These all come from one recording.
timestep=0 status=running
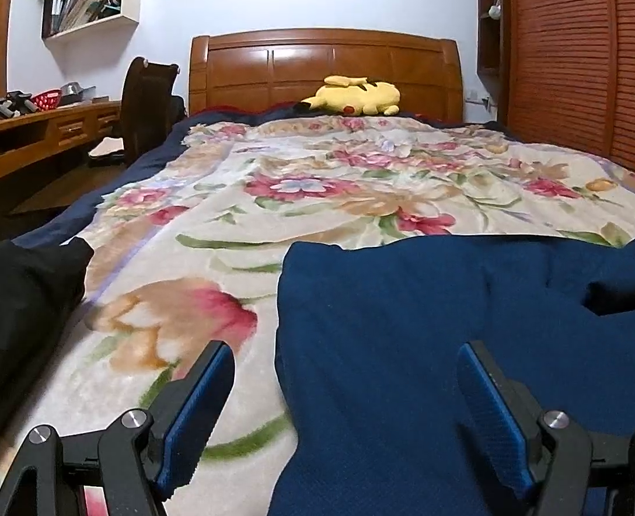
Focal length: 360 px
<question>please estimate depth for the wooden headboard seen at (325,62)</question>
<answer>59.8 inches</answer>
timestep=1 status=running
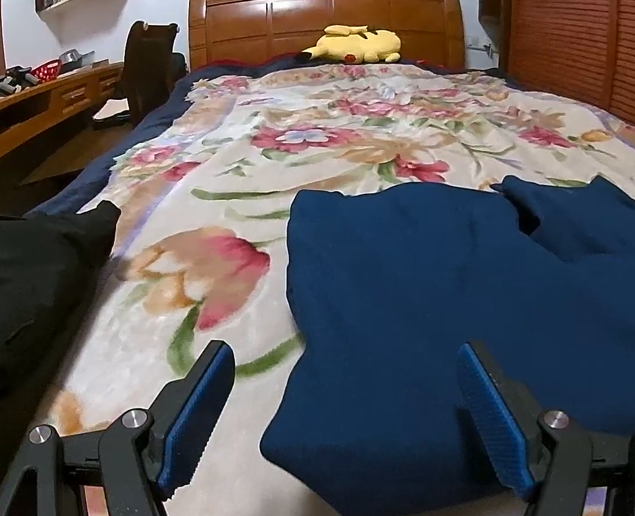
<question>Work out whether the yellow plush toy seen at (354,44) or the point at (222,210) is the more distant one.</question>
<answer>the yellow plush toy seen at (354,44)</answer>
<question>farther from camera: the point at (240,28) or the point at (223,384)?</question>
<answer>the point at (240,28)</answer>
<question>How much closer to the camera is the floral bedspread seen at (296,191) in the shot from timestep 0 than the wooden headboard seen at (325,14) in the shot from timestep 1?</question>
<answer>32.6 inches</answer>
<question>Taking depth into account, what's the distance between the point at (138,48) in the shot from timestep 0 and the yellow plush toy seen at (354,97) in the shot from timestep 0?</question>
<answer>45.1 inches</answer>
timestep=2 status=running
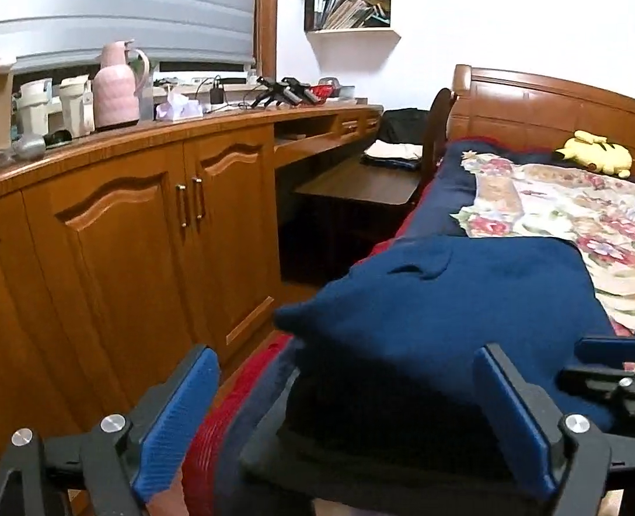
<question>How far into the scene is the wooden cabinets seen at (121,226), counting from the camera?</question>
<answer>22.0 inches</answer>
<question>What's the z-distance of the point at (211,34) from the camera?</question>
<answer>46.4 inches</answer>
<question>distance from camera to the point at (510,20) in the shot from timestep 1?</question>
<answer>46.2 inches</answer>
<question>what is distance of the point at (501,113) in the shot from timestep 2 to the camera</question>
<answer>60.9 inches</answer>
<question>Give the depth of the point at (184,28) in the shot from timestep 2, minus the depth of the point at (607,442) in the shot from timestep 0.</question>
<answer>39.3 inches</answer>
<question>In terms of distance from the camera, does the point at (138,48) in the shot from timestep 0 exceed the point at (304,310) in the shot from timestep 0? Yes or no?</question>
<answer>yes</answer>
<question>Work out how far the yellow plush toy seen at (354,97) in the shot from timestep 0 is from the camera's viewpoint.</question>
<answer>55.8 inches</answer>
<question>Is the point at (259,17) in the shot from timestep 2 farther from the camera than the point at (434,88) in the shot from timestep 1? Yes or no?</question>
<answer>yes</answer>
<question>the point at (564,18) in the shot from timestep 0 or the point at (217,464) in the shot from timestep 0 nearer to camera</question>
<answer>the point at (217,464) in the shot from timestep 0</answer>
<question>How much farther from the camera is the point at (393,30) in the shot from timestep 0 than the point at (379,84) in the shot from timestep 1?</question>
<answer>15.2 inches</answer>
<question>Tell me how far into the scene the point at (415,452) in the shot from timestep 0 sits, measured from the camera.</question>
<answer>5.5 inches</answer>
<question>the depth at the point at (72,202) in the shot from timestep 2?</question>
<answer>18.0 inches</answer>
